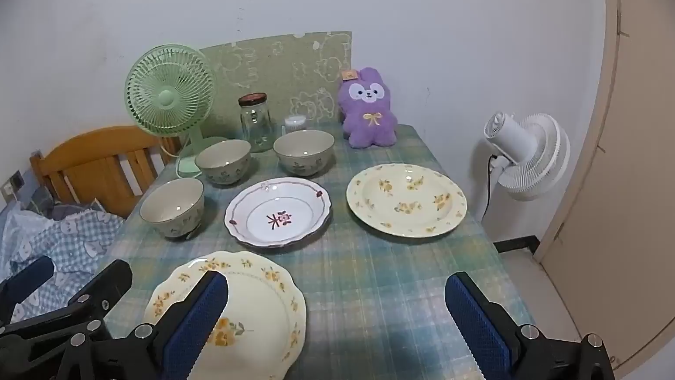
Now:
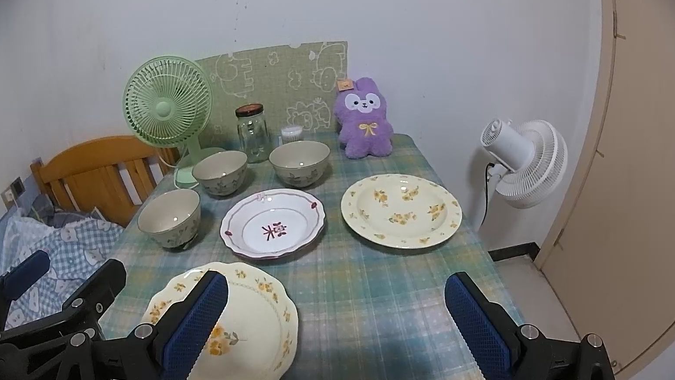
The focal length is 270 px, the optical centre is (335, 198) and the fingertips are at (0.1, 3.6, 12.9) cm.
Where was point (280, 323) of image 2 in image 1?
[287, 313]
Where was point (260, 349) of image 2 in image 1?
[267, 340]
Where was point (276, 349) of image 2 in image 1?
[284, 339]
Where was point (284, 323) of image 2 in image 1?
[291, 312]
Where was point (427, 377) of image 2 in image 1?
[435, 367]
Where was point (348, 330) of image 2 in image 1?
[355, 320]
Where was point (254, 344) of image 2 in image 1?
[261, 335]
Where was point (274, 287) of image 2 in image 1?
[281, 276]
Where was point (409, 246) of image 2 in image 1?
[415, 235]
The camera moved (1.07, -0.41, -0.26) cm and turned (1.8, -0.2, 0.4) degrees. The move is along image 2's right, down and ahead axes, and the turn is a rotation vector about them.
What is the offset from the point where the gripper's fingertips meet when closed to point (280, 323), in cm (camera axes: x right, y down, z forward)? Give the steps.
Match in image 1: (287, 313)
Lens distortion: small
With the camera's turn undone = (287, 313) rotated by (-1.8, 0.2, -0.4) degrees = (288, 323)
Parallax in x = 288 - 280 = 8 px, too small to triangulate
Depth by eye: about 28.9 cm
Right of the camera: about -6.5 cm
Down from the camera: about 14.8 cm
Offset = (right, down, depth) - fingertips = (-6.5, 14.8, 28.9) - (0.1, 3.6, 12.9) = (-6.6, 11.2, 16.0) cm
Is that point where the fingertips would close? no
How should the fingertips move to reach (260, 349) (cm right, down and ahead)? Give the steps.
Match in image 1: (267, 340)
Lens distortion: too large to triangulate
Depth by eye: about 26.9 cm
Right of the camera: about -8.7 cm
Down from the camera: about 17.5 cm
Offset = (right, down, depth) - fingertips = (-8.7, 17.5, 26.9) - (0.1, 3.6, 12.9) = (-8.8, 13.9, 14.0) cm
Is that point where the fingertips would close? no
